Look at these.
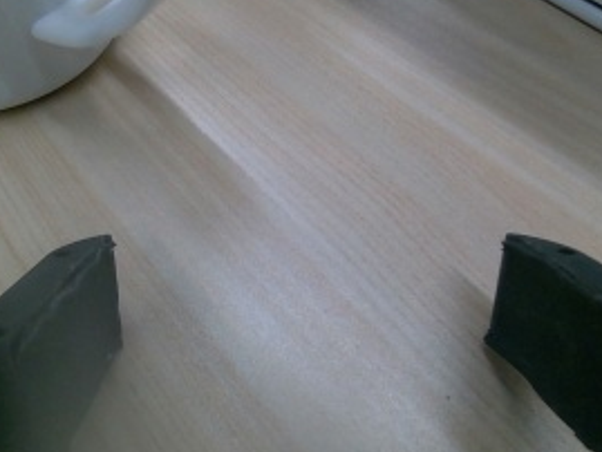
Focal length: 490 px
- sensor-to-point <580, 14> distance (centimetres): 15.4
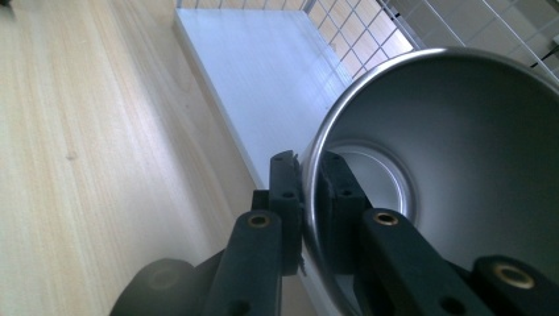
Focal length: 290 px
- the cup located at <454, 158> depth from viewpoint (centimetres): 16.2
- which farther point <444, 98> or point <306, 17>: point <306, 17>
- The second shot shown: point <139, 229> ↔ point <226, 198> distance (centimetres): 5.8
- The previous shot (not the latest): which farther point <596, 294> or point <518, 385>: point <518, 385>
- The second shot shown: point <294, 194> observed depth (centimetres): 8.2
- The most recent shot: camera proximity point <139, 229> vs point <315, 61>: point <139, 229>
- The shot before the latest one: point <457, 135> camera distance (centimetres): 13.1
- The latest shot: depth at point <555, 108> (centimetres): 10.6
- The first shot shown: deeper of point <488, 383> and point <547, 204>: point <547, 204>
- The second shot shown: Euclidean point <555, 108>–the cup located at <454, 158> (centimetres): 5.9
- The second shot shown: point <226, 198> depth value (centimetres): 20.3
